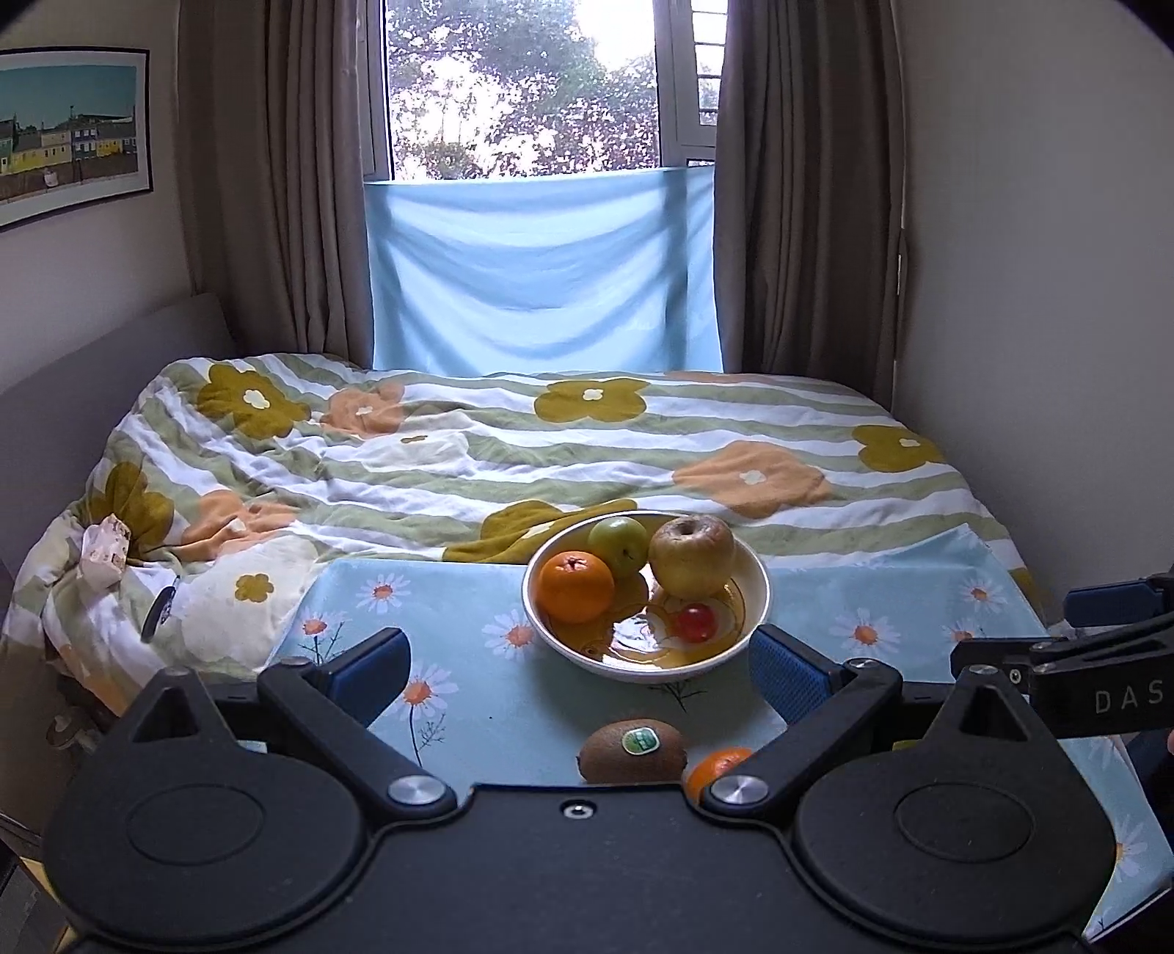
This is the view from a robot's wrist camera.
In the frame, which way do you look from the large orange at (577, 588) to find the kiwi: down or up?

down

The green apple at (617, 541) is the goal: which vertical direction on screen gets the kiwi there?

up

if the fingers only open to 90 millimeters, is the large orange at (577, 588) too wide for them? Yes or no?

no

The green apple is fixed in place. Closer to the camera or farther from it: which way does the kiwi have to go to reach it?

farther

